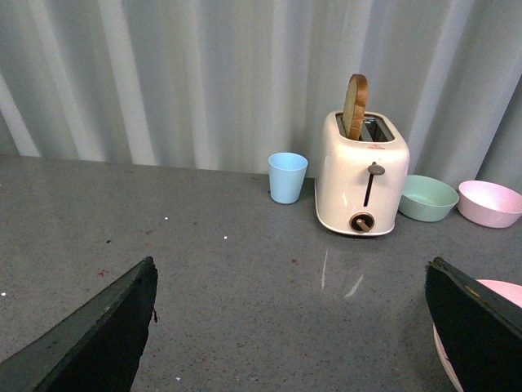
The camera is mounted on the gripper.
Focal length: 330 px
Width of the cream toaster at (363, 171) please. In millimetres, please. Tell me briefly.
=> The real-world width of the cream toaster at (363, 171) is close to 135 mm.
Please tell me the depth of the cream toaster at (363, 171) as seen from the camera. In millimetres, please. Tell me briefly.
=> The range from the camera to the cream toaster at (363, 171) is 488 mm.
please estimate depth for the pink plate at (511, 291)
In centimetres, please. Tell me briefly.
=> From the lens, the pink plate at (511, 291) is about 42.7 cm away.
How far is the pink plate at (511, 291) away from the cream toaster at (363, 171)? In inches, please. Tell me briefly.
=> The distance from the pink plate at (511, 291) to the cream toaster at (363, 171) is 9.8 in.
